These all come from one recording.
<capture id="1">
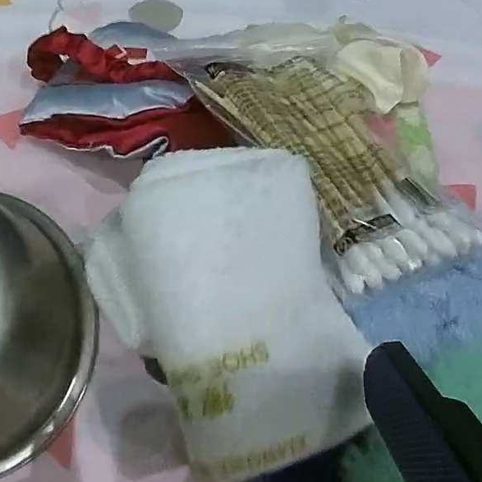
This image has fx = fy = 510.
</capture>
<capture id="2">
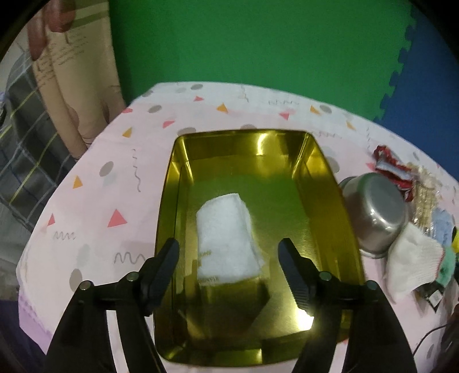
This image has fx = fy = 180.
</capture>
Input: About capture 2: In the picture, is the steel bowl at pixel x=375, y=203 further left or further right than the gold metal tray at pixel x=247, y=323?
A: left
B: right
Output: B
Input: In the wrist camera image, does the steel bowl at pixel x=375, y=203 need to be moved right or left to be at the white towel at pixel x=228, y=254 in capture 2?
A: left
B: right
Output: A
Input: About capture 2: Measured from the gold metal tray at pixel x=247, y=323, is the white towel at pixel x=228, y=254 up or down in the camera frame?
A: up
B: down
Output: A
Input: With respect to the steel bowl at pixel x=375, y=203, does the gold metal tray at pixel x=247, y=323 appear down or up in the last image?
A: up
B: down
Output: B
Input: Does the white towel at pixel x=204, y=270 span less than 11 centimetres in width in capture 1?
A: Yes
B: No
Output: A
